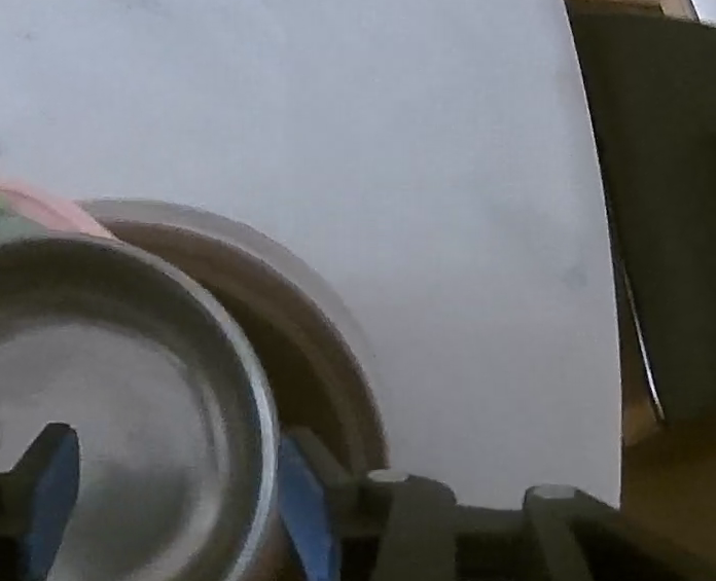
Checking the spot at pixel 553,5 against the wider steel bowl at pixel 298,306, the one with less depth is the wider steel bowl at pixel 298,306.
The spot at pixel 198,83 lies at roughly 32 centimeters from the camera.
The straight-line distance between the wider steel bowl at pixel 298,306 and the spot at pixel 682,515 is 97 centimeters.
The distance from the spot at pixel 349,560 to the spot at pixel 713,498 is 110 centimeters.
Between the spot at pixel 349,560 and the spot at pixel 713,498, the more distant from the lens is the spot at pixel 713,498.
